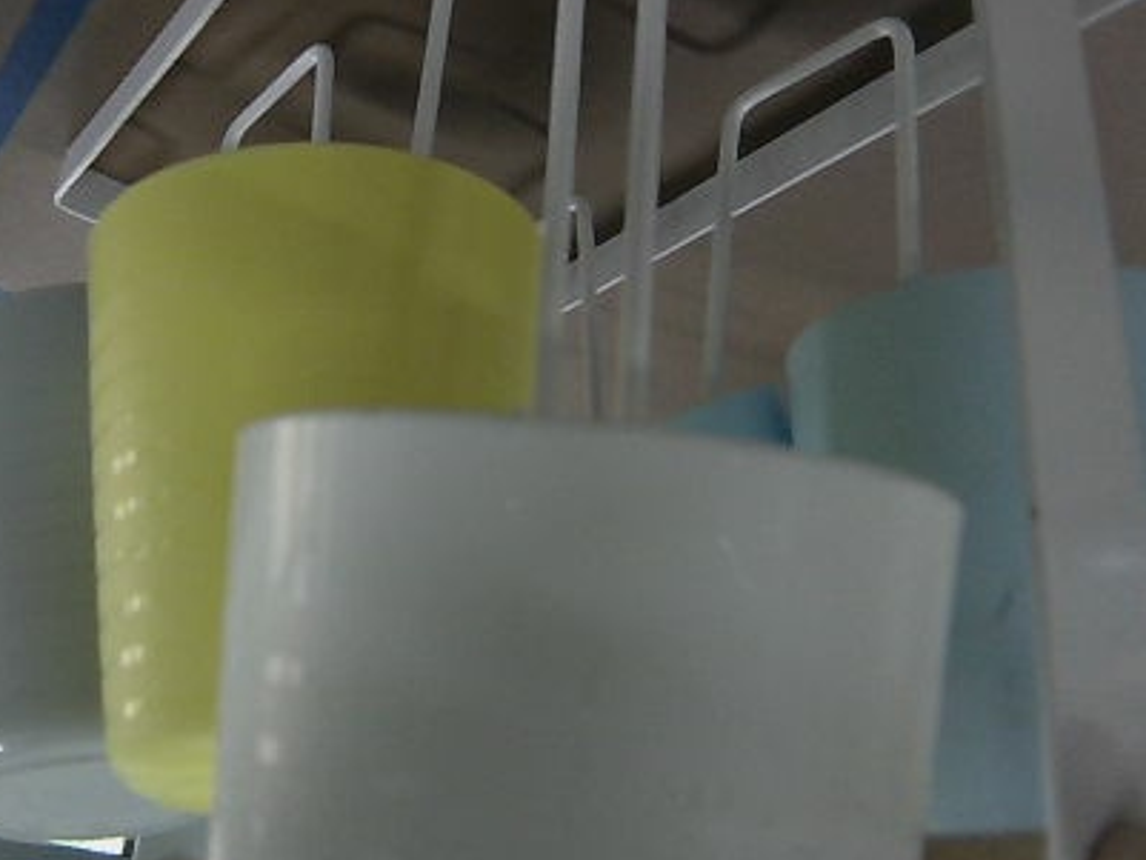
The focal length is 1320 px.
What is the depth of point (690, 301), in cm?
36.9
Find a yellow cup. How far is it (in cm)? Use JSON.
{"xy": [301, 295], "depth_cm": 17.5}
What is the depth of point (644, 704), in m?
0.100
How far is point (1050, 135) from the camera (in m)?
0.157
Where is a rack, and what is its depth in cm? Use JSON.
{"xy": [1035, 81], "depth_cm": 16.0}
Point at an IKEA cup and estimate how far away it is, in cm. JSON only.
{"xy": [595, 738], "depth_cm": 10.0}
